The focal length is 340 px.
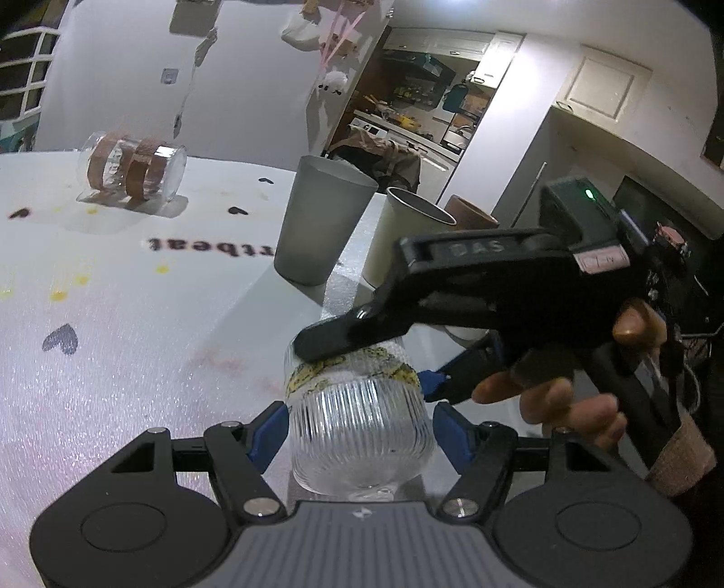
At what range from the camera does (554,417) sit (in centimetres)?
13.8

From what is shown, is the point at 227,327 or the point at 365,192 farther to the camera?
the point at 365,192

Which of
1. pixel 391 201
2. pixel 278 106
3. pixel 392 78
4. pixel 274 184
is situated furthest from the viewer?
pixel 392 78

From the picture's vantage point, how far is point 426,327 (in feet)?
1.198

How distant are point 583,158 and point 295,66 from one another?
184.7 cm

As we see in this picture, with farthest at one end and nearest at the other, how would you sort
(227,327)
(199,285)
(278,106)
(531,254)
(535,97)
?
(535,97)
(278,106)
(199,285)
(227,327)
(531,254)

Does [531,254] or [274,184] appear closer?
[531,254]

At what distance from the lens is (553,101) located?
4.391 ft

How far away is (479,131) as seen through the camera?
181.3 cm

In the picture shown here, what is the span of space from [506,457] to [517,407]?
0.277 metres

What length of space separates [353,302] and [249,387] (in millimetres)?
161

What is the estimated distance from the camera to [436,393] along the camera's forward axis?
22.6cm

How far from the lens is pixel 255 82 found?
2.965 ft

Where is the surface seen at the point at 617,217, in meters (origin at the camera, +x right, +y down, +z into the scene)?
(0.135, -0.060, 0.132)

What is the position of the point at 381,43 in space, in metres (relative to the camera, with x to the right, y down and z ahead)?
(0.219, -2.990, 2.563)

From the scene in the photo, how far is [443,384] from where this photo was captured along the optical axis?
22.1 cm

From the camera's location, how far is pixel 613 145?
1223 mm

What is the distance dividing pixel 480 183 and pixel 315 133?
115.7 cm

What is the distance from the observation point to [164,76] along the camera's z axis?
73.5 centimetres

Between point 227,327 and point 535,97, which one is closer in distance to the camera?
point 227,327

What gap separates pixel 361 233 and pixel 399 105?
3.400 metres

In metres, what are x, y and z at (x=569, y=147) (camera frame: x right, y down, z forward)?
(1.336, -1.173, 1.627)

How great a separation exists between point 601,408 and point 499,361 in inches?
2.64
